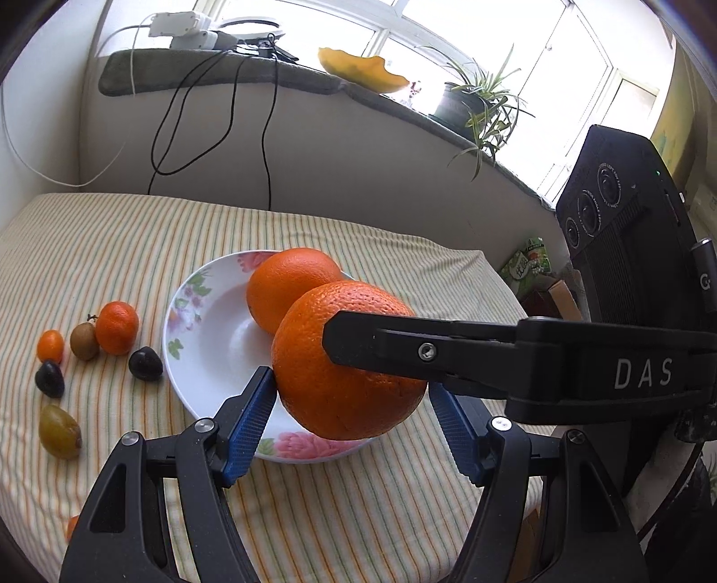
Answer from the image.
Q1. The large orange at column 336, row 400 — depth?
A1. 97mm

Q2. Which is at less depth: the spot at pixel column 163, row 177 or the windowsill at column 224, row 76?
A2. The windowsill at column 224, row 76

Q3. Distance between the white floral plate at column 197, row 323 and the windowsill at column 224, row 76 please
A3. 375mm

Q4. Does the spot at pixel column 322, row 180 lie farther from the camera than the white floral plate at column 197, row 323? Return a boolean.
A4. True

Q5. Taking depth into account, what's the distance between the tangerine at column 117, row 328 and the large orange at column 336, row 400?
A5. 153mm

Q6. What's the range from the camera to the tangerine at column 117, row 328?
A6. 130mm

Q7. the spot at pixel column 377, row 262 or the spot at pixel column 303, row 147 nearer to camera
A7. The spot at pixel column 377, row 262

